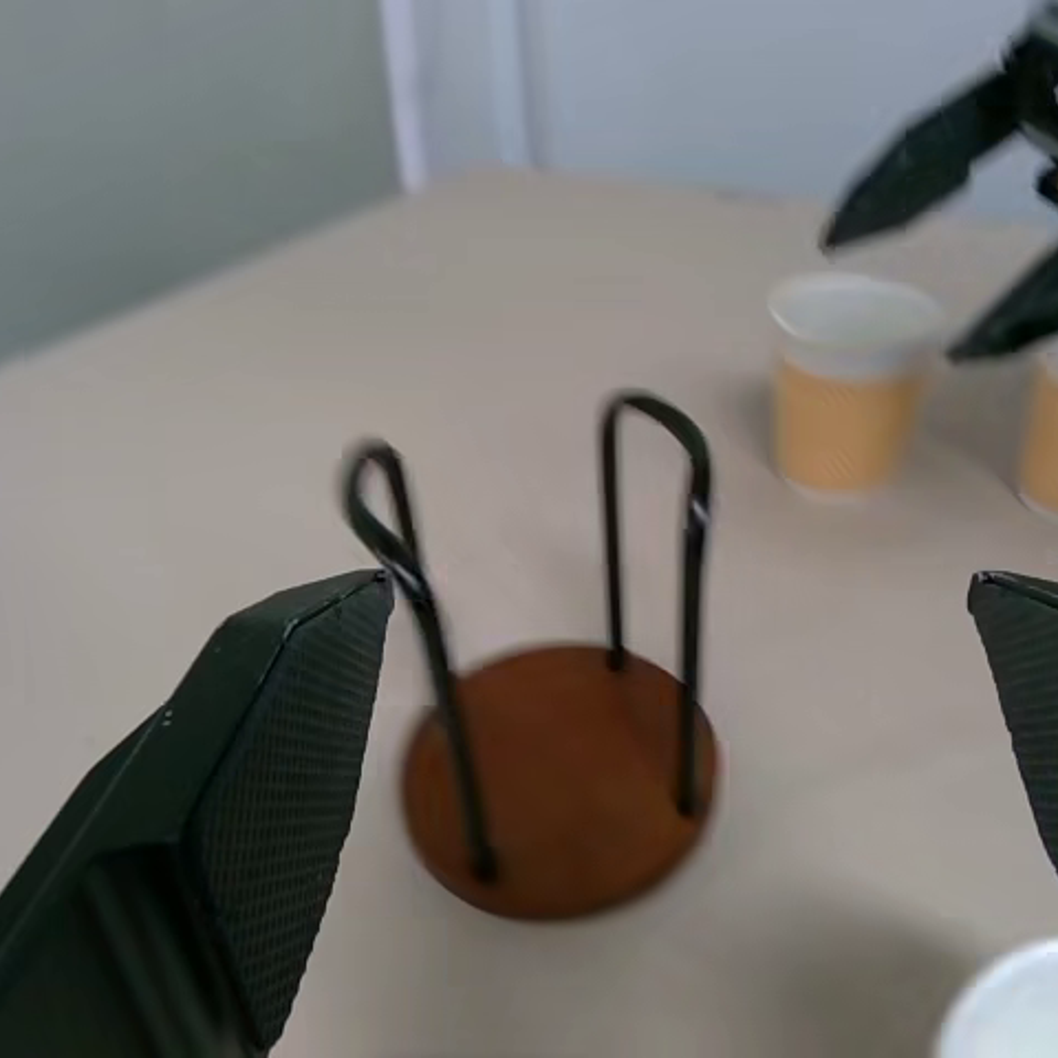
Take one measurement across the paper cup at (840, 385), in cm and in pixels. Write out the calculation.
Real size ≈ 5.9 cm
Endpoints: (776, 385), (920, 385)
Apparent size = 920 − 776 = 144 px
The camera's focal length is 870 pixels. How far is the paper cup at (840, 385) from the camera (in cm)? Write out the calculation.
Distance from the camera = focal length × real size ÷ apparent size = 870 × 5.9 ÷ 144 = 35.6 cm
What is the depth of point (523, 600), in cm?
35.0
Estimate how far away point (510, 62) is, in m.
0.94
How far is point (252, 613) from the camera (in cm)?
8.2
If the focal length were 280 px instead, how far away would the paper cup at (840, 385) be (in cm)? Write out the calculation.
Distance from the camera = focal length × real size ÷ apparent size = 280 × 5.9 ÷ 144 = 11.5 cm
